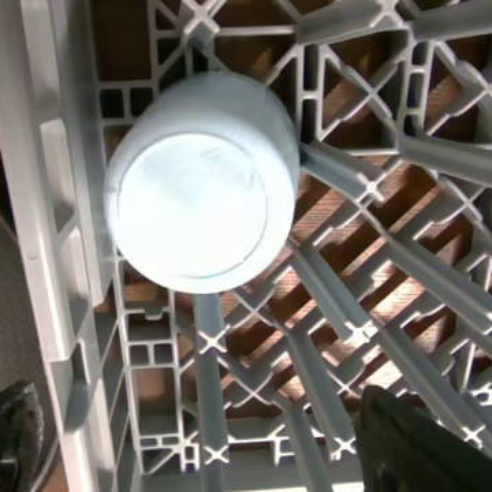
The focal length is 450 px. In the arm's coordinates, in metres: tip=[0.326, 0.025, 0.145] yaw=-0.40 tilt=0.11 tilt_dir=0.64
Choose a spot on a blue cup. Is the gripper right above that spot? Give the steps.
Blue cup: pixel (200, 192)
Spot straight below the gripper: (187, 303)
Offset right in the image ≈ 0.004 m
Offset up in the image ≈ 0.036 m
Image right, in the arm's axes = (cos(yaw), sin(yaw)) = (cos(-0.40), sin(-0.40)) = (0.921, -0.389)
Image up, in the arm's axes = (-sin(yaw), cos(yaw)) = (0.389, 0.921)
Move = offset right * image right + offset up * image up = 0.004 * (0.921, -0.389) + 0.036 * (0.389, 0.921) = (0.018, 0.032) m
Goal = tip + move = (0.326, 0.025) + (0.018, 0.032) = (0.344, 0.057) m
Distance to move = sqrt(0.018^2 + 0.032^2) = 0.037 m
Lined up (within 0.02 m)? 0.037 >= 0.02, so no
